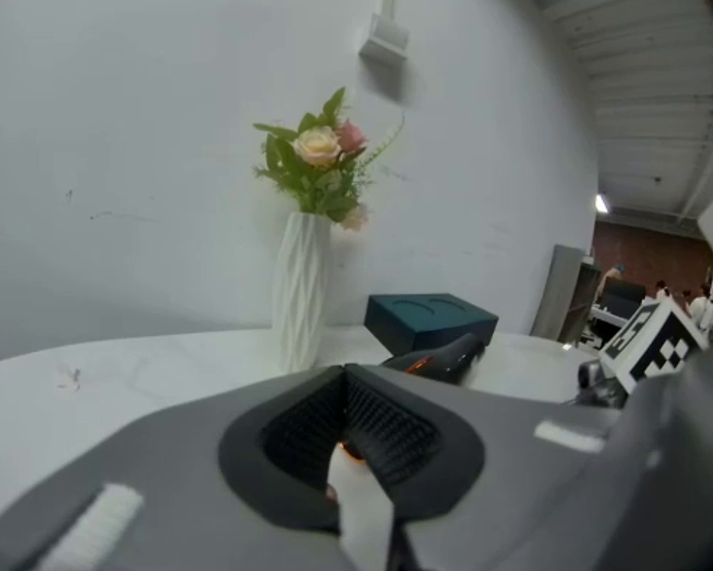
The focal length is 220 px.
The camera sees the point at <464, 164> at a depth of 446 mm.
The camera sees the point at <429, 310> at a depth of 403 mm.
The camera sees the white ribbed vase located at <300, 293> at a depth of 236 mm.
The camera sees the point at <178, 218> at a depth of 259 mm.
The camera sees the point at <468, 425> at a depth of 56 mm.
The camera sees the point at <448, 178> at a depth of 439 mm.
